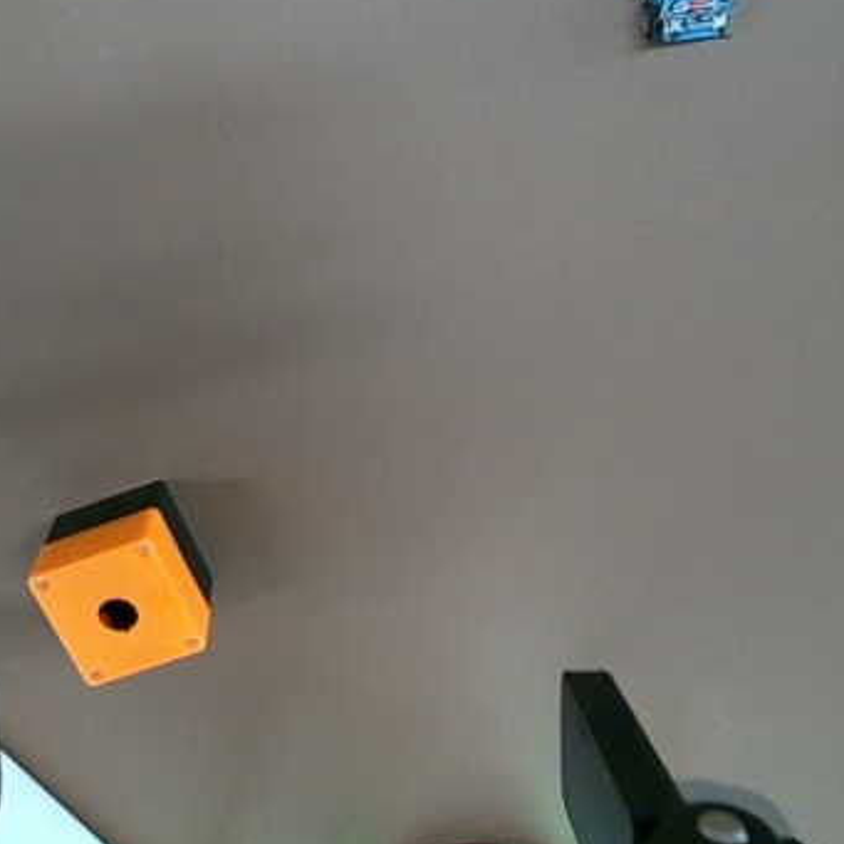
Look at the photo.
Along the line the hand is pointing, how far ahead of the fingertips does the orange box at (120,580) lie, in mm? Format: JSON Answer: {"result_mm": 334}
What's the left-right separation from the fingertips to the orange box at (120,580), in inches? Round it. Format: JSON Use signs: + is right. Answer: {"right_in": -4}
